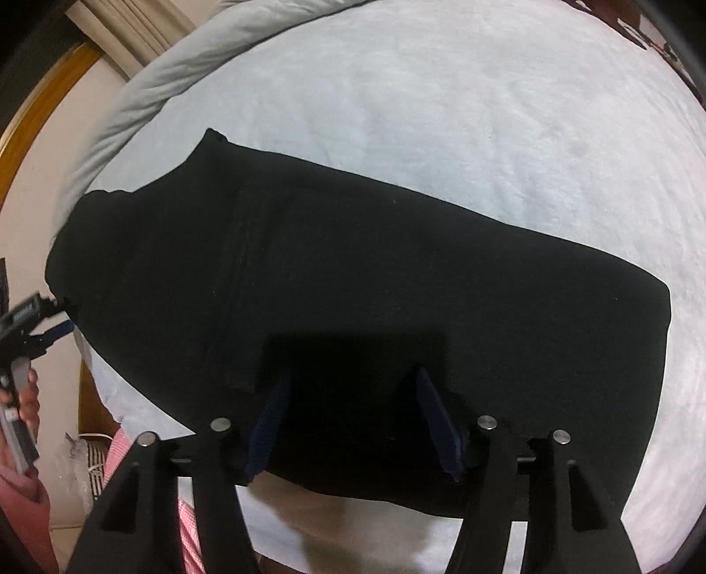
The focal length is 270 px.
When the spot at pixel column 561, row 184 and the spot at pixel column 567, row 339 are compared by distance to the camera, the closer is the spot at pixel column 567, row 339.
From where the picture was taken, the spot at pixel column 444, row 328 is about 12.7 cm away.
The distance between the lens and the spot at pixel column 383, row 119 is 18.9 cm.
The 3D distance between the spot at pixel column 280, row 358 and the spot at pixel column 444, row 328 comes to 8.5 cm.
